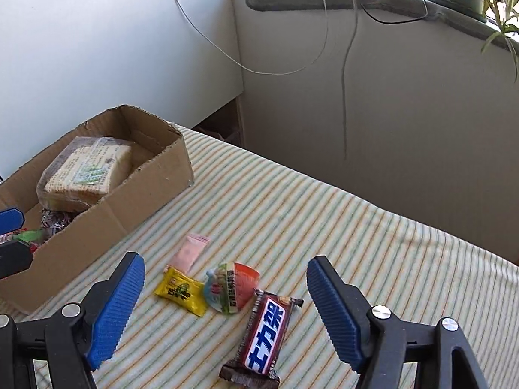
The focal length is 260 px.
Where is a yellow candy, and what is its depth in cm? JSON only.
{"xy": [180, 291], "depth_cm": 20.0}
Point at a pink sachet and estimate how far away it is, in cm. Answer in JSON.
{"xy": [189, 253], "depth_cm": 23.0}
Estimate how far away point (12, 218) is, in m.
0.156
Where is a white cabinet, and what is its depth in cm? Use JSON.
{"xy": [49, 38], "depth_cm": 29.0}
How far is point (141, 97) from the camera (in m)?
0.480
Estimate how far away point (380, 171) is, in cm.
54.7
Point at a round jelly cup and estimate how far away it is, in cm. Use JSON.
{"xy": [233, 291], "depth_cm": 19.0}
